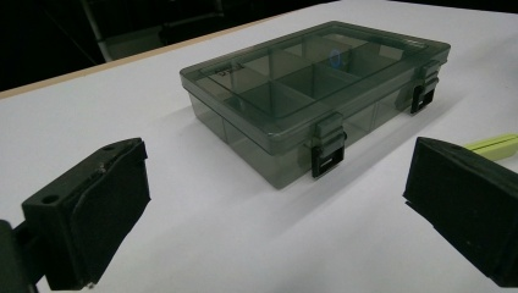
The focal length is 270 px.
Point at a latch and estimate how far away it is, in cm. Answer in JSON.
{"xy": [330, 137], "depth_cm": 16.4}
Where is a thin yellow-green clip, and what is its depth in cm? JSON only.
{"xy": [497, 148], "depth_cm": 17.3}
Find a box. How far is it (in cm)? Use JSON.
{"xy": [292, 97], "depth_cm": 19.8}
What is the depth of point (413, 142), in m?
0.203
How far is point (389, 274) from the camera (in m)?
0.129
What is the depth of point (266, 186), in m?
0.180
